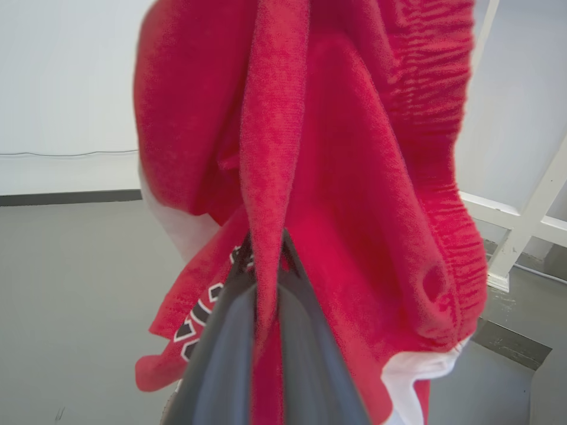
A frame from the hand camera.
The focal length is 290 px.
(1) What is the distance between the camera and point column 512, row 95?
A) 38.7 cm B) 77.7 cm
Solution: B)
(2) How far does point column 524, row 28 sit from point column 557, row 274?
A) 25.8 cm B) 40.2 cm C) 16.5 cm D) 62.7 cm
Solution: D)
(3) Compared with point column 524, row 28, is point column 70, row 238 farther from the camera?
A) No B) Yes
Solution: B)
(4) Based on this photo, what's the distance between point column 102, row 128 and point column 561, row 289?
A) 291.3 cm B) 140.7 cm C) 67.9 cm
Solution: B)
